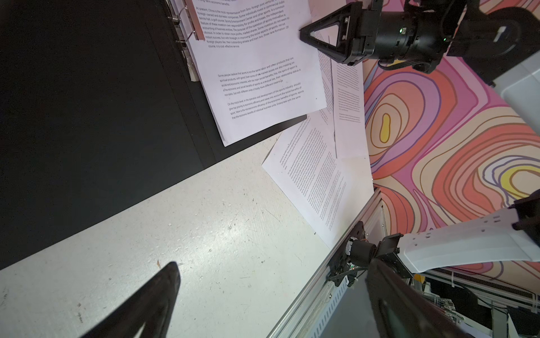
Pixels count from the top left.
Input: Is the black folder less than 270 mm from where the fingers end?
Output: yes
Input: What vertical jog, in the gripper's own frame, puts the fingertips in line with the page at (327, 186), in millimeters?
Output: down 165 mm
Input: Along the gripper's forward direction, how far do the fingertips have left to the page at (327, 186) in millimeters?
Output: 339 mm
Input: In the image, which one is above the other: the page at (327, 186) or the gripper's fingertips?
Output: the page at (327, 186)
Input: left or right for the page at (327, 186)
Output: right
